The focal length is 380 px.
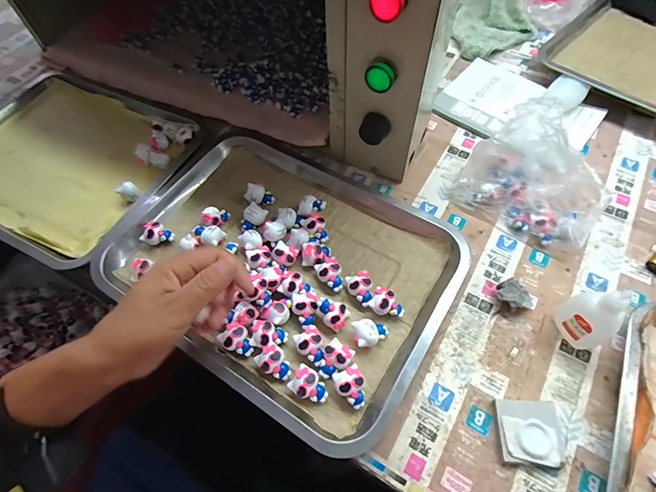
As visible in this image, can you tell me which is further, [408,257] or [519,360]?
[408,257]

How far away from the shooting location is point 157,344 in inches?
10.86

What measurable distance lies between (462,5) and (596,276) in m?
0.498

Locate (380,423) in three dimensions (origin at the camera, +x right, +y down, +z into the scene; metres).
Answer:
(0.044, 0.149, 0.321)

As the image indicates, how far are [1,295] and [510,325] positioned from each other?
32.18 inches

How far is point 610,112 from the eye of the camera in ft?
1.723

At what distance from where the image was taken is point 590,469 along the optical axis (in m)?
0.320

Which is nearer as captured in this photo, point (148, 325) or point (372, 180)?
point (148, 325)

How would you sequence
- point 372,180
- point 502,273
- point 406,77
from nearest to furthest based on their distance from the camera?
point 406,77, point 502,273, point 372,180

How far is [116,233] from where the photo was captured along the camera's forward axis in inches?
17.09

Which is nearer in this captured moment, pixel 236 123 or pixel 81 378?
pixel 81 378

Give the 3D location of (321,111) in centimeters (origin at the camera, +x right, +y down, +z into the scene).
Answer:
(-0.9, -18.6, 52.9)

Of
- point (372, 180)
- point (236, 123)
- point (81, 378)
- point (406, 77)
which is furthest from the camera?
point (236, 123)

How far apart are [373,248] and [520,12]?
0.491m

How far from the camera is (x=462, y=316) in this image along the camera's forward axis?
387 mm

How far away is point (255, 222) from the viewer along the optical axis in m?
0.440

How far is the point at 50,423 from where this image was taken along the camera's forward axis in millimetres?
282

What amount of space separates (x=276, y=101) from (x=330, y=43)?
188 mm

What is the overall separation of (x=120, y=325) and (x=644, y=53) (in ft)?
2.545

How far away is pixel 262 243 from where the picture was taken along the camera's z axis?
1.387 feet

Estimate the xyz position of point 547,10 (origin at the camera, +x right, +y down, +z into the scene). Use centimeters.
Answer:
(35.0, -37.6, 61.4)

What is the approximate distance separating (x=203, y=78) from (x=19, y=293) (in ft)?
1.660

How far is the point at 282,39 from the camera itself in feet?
1.921
